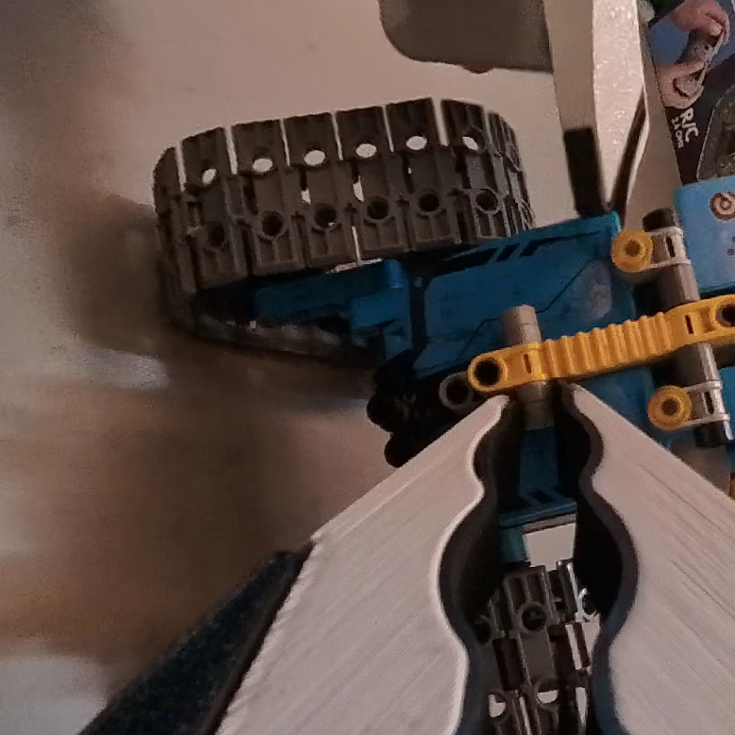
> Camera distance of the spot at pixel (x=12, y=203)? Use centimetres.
I'd say 20.8 centimetres.
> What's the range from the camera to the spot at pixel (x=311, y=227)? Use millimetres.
It's about 188 millimetres away.
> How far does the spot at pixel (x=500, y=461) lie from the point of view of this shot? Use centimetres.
Approximately 11.8 centimetres.
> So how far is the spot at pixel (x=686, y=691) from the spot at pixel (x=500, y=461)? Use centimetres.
About 5.5 centimetres.
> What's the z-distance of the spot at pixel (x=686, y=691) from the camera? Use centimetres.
Looks like 6.6 centimetres.
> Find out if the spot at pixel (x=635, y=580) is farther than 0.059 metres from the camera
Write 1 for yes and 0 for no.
1
